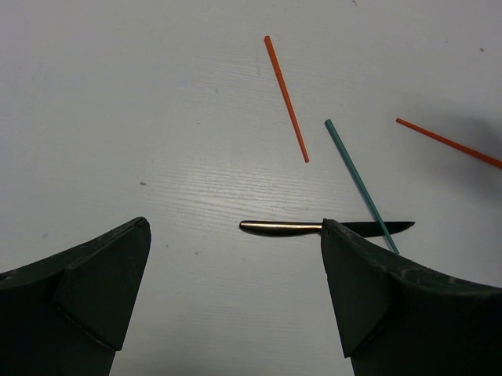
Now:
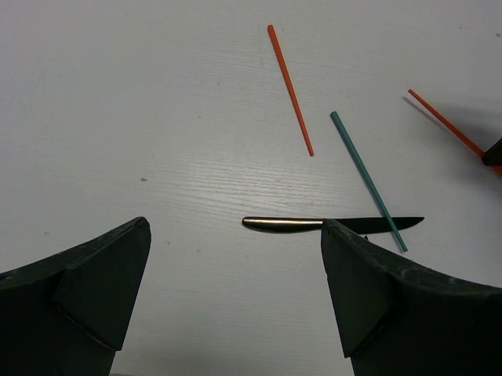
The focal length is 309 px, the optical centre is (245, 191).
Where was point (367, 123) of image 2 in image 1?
[360, 131]
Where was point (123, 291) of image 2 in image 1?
on the gripper
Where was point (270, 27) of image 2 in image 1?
[267, 37]
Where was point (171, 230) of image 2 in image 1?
[169, 233]
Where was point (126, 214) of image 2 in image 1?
[125, 217]
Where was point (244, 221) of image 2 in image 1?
[241, 224]
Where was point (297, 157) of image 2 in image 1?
[293, 162]
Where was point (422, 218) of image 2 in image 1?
[413, 223]
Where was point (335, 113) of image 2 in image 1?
[329, 121]
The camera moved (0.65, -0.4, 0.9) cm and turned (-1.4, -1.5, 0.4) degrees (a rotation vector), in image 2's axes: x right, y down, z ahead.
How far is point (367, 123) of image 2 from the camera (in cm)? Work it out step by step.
In image 1: (360, 131)
Lens distortion: small
Without the rotation = (360, 131) rotated by (1.4, 1.5, -0.4) degrees = (369, 122)
Disparity in x = 369 − 367 = 2 px, too small to triangulate
Estimated depth ≈ 39.2 cm
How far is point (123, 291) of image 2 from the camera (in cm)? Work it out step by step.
In image 1: it moves with the camera, so can't triangulate
Estimated depth ≈ 11.8 cm
